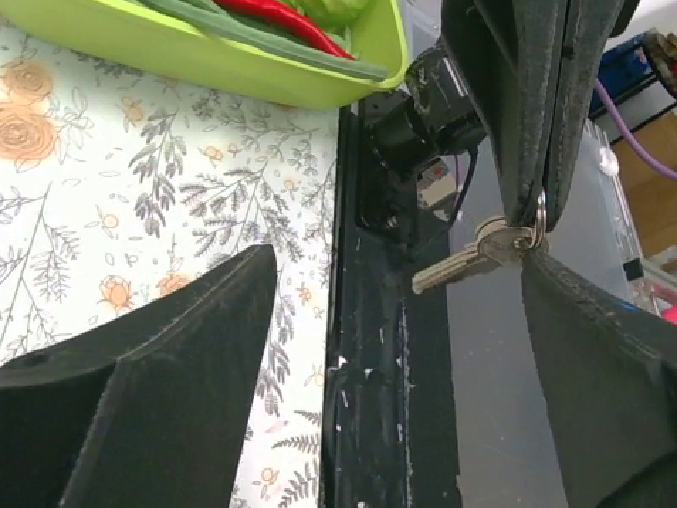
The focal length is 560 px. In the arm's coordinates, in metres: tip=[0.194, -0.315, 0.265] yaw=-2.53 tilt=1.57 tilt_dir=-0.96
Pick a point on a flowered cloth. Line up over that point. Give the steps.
Flowered cloth: pixel (111, 179)
Spot straight below the gripper: (108, 449)
Offset right in the picture ≈ -0.052 m
Offset up in the picture ≈ 0.157 m
Picture right, in the arm's axes = (cos(yaw), sin(yaw)) = (cos(-2.53), sin(-2.53)) = (-0.819, -0.574)
Picture up, in the arm's axes = (-sin(yaw), cos(yaw)) = (0.574, -0.819)
Move = offset right × picture right + offset up × picture up = -0.052 × (-0.819, -0.574) + 0.157 × (0.574, -0.819) = (0.133, -0.099) m
New position = tip + move = (0.194, -0.315) + (0.133, -0.099) = (0.327, -0.414) m
Distance to move = √(0.133² + (-0.099)²) = 0.166 m
Already lined up (within 0.02 m)? 0.166 ≥ 0.02, so no
